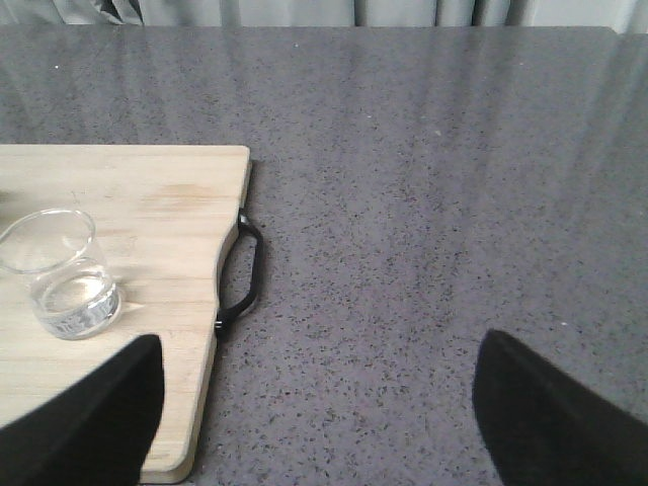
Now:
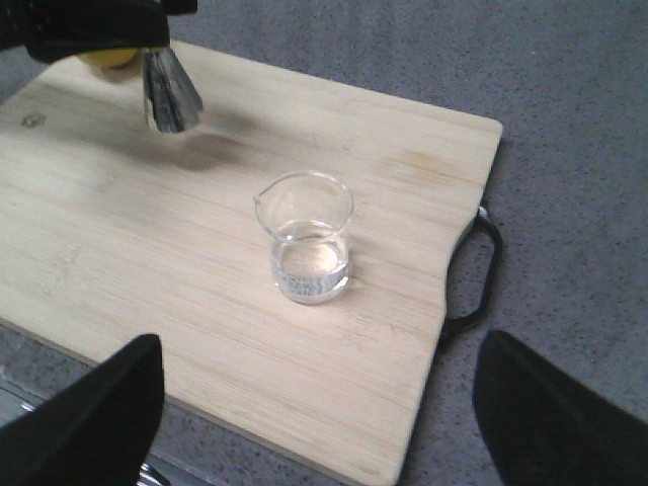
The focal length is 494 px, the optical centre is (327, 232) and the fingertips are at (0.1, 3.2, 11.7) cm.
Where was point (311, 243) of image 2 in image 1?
[74, 280]
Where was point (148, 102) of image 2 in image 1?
out of view
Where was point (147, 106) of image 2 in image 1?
out of view
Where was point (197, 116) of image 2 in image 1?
out of view
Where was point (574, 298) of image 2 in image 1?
[328, 265]
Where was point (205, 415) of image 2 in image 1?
out of view
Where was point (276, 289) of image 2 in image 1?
[48, 334]
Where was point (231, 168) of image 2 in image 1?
out of view
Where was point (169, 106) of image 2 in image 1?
out of view
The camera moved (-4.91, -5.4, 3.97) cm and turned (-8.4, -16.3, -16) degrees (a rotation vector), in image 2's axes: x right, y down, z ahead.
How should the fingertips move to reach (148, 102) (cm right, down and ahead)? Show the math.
Match in image 1: out of view, so can't triangulate
Depth by eye ≈ 31.2 cm
Right of the camera ≈ -11.2 cm
Down from the camera ≈ -8.1 cm
Offset = (right, down, depth) − fingertips = (-11.2, -8.1, 31.2) − (0.1, 3.2, 11.7) = (-11.3, -11.3, 19.5) cm
Between the fingers? no
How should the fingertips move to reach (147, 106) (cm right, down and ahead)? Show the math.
Match in image 1: out of view, so can't triangulate
Depth by eye ≈ 31.5 cm
Right of the camera ≈ -11.4 cm
Down from the camera ≈ -7.9 cm
Offset = (right, down, depth) − fingertips = (-11.4, -7.9, 31.5) − (0.1, 3.2, 11.7) = (-11.5, -11.1, 19.8) cm
Between the fingers? no
